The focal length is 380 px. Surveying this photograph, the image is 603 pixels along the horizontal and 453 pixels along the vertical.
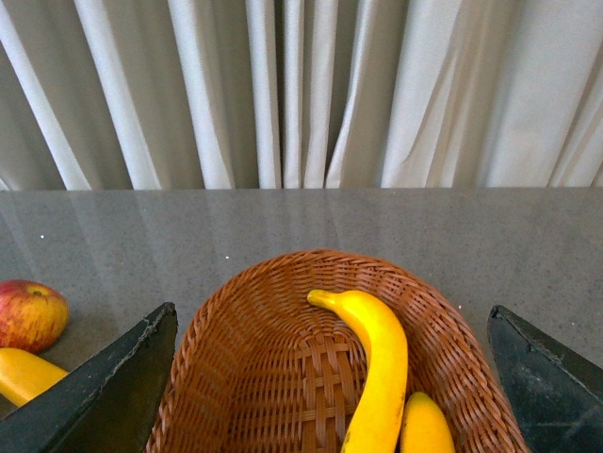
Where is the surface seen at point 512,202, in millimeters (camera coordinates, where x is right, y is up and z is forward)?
(347, 47, 614)

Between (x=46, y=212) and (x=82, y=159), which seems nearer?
(x=46, y=212)

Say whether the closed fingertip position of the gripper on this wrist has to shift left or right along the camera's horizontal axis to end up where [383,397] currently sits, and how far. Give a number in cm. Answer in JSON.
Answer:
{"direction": "right", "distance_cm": 5.3}

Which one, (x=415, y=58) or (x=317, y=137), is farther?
(x=317, y=137)

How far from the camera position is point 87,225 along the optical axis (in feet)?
1.904

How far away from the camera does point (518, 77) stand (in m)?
0.557

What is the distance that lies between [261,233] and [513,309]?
337 mm

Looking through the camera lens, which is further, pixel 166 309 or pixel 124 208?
pixel 124 208

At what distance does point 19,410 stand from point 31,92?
67.7 centimetres

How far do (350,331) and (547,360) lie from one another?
0.997 ft

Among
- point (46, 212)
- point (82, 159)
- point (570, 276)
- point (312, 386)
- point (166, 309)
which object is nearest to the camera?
point (166, 309)

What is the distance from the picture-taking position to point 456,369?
297 mm

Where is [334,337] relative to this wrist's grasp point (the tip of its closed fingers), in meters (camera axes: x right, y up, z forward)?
(0.025, -0.082, 0.268)

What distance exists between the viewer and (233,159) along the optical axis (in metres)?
0.663

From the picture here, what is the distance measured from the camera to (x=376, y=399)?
274 mm

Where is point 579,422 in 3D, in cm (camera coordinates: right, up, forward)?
(5.3, -3.6, 7.1)

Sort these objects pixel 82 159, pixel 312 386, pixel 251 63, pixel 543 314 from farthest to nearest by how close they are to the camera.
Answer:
pixel 82 159
pixel 251 63
pixel 543 314
pixel 312 386

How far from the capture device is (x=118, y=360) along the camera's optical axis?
7.4cm

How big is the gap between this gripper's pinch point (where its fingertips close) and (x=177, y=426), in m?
0.213

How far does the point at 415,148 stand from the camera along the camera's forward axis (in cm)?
60.7

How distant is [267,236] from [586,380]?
0.486 metres

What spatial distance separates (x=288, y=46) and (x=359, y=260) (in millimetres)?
327

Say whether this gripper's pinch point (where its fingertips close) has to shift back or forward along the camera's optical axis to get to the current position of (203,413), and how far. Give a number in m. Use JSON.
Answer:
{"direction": "forward", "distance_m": 0.183}

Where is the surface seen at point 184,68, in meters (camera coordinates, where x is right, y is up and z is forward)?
(-0.177, 0.245, 0.563)

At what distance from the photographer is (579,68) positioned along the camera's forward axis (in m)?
0.522

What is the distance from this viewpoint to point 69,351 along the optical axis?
1.242 feet

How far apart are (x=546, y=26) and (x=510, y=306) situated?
1.268ft
